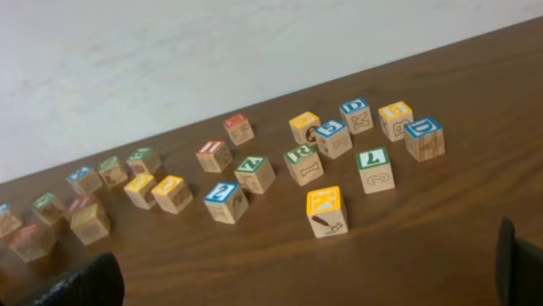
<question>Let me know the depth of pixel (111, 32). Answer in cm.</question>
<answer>57.4 centimetres.</answer>
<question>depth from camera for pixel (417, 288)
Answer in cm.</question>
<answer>26.1 centimetres.</answer>
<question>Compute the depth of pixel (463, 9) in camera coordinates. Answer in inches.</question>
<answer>21.8 inches.</answer>
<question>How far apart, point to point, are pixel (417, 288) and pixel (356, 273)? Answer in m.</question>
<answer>0.047 metres.</answer>
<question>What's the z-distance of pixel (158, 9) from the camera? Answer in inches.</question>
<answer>21.9 inches.</answer>
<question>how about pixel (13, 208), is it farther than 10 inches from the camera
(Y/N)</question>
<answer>Y.</answer>
